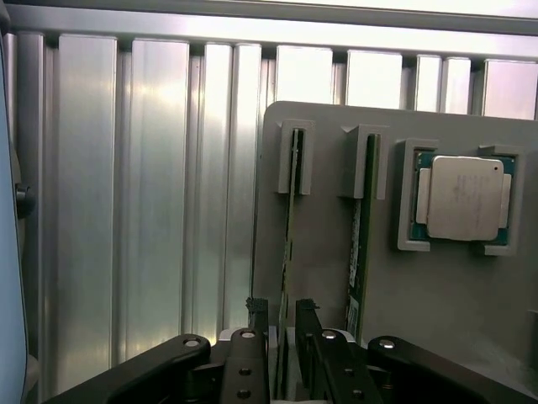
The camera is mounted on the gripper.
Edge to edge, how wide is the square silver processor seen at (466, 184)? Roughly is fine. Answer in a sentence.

The square silver processor seen at (466, 184) has a width of 4 cm.

